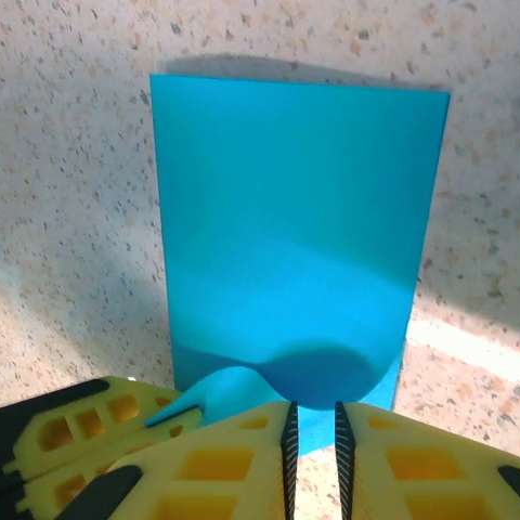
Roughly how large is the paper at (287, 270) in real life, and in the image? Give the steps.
True size: about 10.4 cm
Edges: (280, 393), (300, 84)
Size in pixels = sqrt((300 - 280)^2 + (393 - 84)^2) = 310 px
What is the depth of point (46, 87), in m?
0.171
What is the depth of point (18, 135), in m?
0.191
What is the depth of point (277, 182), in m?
0.129
